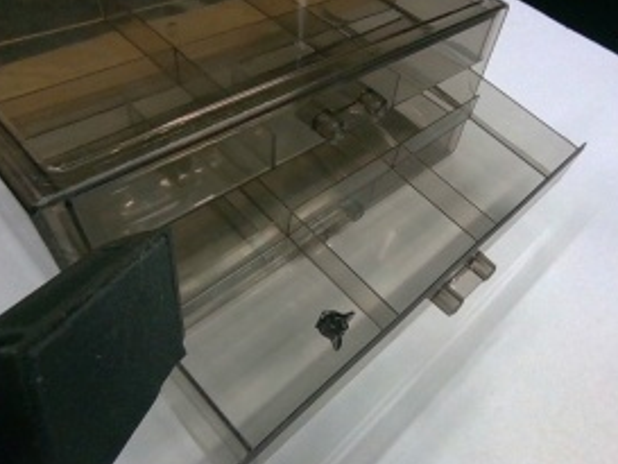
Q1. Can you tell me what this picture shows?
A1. A smoky see-through plastic drawer unit sits on a white surface with its lower drawer open and a small dark object inside, while a black block-like part juts in from the left.

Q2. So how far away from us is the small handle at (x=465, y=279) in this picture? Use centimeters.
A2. 20.0 cm.

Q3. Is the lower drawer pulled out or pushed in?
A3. Pulled out

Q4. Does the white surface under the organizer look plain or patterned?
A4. Plain, no pattern

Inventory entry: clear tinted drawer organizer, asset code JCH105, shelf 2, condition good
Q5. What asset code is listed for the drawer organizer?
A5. The listed asset code is JCH105.

